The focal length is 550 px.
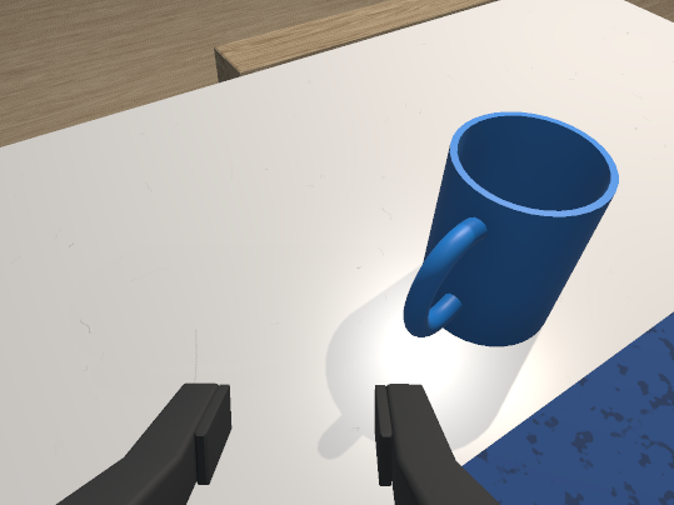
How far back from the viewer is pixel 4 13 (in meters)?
2.11

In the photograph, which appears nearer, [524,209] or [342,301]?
[524,209]

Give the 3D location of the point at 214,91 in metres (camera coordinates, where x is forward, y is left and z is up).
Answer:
(0.397, 0.088, 0.116)

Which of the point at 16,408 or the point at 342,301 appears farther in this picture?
the point at 342,301

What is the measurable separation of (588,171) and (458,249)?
78mm

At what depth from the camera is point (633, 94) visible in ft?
1.37

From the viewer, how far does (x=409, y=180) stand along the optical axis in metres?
0.34

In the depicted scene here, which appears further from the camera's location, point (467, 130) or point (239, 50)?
point (239, 50)

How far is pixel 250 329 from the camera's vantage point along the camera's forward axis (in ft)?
0.86

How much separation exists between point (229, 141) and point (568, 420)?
0.833 feet

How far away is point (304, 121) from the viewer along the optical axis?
37.6cm

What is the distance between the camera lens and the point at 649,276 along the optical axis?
0.29m

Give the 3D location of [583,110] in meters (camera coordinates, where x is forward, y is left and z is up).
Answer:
(0.399, -0.180, 0.104)

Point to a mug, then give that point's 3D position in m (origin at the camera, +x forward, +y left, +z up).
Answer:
(509, 236), at (0.208, -0.065, 0.006)

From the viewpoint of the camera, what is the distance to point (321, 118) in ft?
1.25

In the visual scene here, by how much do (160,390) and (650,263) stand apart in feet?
0.86

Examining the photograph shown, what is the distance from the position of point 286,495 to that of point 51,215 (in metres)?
0.20

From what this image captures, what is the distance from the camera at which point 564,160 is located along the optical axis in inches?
9.55
